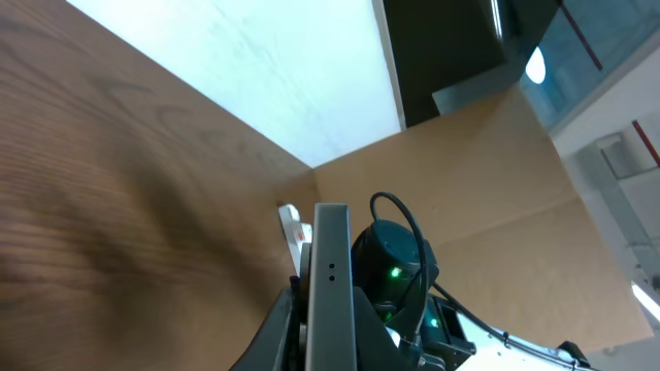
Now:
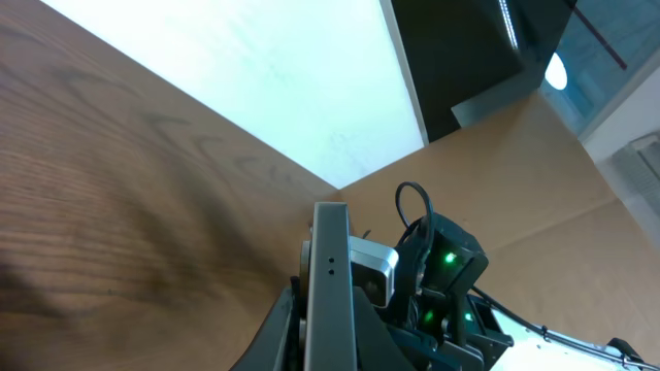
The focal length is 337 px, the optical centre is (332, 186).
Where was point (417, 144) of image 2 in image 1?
[394, 128]
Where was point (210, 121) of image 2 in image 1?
[175, 89]
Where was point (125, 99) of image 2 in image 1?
[71, 59]
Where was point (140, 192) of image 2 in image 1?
[85, 167]
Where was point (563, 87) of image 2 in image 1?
[541, 81]
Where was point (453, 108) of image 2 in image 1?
[433, 94]
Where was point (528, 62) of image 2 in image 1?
[510, 53]
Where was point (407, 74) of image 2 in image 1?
[389, 56]
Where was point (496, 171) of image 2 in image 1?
[469, 162]
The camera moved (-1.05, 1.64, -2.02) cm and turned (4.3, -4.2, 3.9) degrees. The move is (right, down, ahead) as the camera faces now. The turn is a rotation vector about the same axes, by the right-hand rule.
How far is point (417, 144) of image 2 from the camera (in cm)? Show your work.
Same point in image 1: (394, 128)
Lens distortion: small
Without the rotation = (394, 128) rotated by (-4.3, 4.2, -3.9) degrees = (416, 148)
Shift in y = 148 − 144 = 4 px, too small to triangulate
Depth by eye ≈ 117.8 cm
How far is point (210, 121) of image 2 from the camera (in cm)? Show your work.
Same point in image 1: (175, 89)
Lens distortion: small
Without the rotation = (175, 89) rotated by (-4.3, 4.2, -3.9) degrees = (201, 128)
Shift in x = 201 − 210 = -9 px, too small to triangulate
Depth by eye ≈ 61.3 cm
